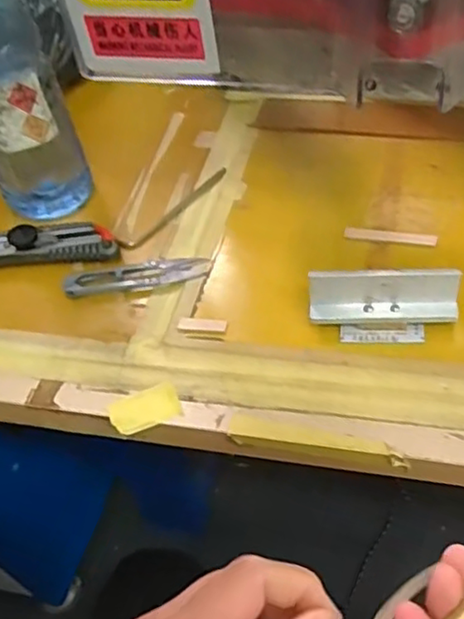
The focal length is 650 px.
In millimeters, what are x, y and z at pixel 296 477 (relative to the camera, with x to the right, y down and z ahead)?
(123, 322, 1195)

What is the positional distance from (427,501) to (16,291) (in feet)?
2.864

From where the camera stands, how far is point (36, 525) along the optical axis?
1035 mm

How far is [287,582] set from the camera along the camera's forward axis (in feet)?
0.884

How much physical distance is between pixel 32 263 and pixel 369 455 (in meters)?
0.297

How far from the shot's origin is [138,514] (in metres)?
1.163

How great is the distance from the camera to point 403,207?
503 mm

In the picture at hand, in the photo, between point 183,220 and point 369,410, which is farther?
point 183,220

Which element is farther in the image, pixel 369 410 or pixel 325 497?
pixel 325 497

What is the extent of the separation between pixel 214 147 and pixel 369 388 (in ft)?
0.943

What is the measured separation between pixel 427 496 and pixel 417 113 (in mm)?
765

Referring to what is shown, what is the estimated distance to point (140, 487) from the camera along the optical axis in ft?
3.807

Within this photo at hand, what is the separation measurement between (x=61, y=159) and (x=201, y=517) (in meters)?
0.848

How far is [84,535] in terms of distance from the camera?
1.114m

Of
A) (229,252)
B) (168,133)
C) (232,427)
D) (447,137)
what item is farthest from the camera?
(168,133)

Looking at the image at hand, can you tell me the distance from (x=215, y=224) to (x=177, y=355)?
0.129 meters

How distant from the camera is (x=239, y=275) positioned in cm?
47.5

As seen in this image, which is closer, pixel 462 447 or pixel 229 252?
pixel 462 447

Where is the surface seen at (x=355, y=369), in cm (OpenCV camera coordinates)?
(8.0, 3.9, 40.7)

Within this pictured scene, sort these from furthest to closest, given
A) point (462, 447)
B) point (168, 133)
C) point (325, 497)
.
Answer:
point (325, 497)
point (168, 133)
point (462, 447)

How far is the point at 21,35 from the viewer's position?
1.616ft

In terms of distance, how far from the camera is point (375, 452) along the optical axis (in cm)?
37.2

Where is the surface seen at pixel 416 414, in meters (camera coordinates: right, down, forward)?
(0.114, 0.065, 0.382)
